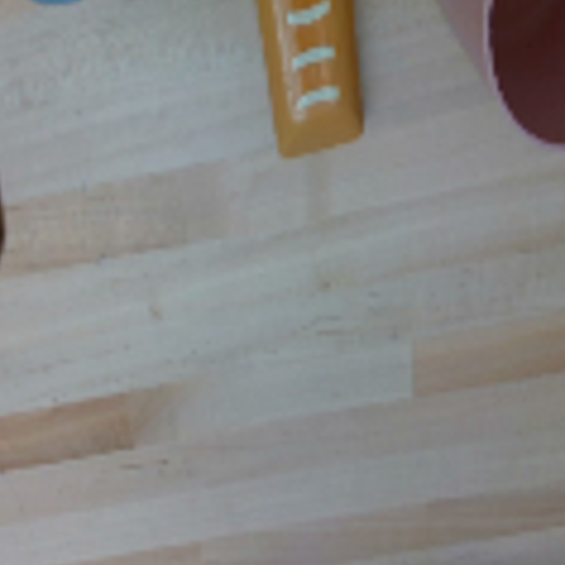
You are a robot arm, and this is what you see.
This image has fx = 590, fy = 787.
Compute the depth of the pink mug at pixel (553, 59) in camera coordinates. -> 10.5 inches
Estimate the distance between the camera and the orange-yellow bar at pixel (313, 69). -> 11.2 inches
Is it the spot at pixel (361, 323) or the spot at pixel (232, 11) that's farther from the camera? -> the spot at pixel (361, 323)
